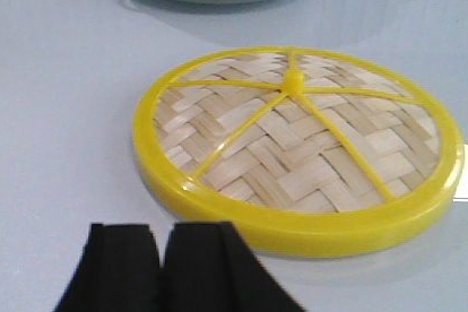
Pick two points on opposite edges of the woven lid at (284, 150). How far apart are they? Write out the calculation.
Physical size ≈ 20.4 cm
Edges: (134, 135), (462, 168)
Size in pixels = √((462 − 134)² + (168 − 135)²) = 330 px
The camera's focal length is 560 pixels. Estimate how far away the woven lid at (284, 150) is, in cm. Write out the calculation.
Depth = focal length × physical size / size in pixels = 560 × 20.4 / 330 = 34.6 cm
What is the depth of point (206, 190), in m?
0.327
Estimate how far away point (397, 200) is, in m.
0.313
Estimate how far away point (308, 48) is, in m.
0.521
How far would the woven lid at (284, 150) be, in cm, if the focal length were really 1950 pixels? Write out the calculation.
Depth = focal length × physical size / size in pixels = 1950 × 20.4 / 330 = 120.5 cm
